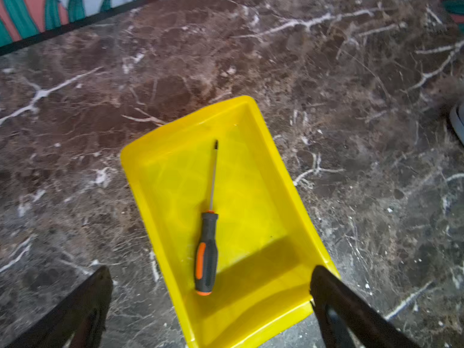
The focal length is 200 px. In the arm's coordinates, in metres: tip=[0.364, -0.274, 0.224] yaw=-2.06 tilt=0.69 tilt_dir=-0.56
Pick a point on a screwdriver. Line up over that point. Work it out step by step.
Screwdriver: pixel (207, 252)
Going straight down, the gripper lands at: (200, 235)
Gap right in the image ≈ 0.009 m
Gap up in the image ≈ -0.018 m
Image right, in the arm's axes = (cos(yaw), sin(yaw)) = (cos(-2.06), sin(-2.06)) = (-0.470, -0.883)
Image up, in the arm's axes = (-sin(yaw), cos(yaw)) = (0.883, -0.470)
Move = gap right × image right + gap up × image up = 0.009 × (-0.470, -0.883) + (-0.018) × (0.883, -0.470) = (-0.020, 0.001) m
Goal = tip + move = (0.364, -0.274) + (-0.020, 0.001) = (0.344, -0.273) m
Distance to move = √((-0.020)² + 0.001²) = 0.02002 m
Lined up before the move (within 0.02 m)? 0.02002 ≥ 0.02, so no
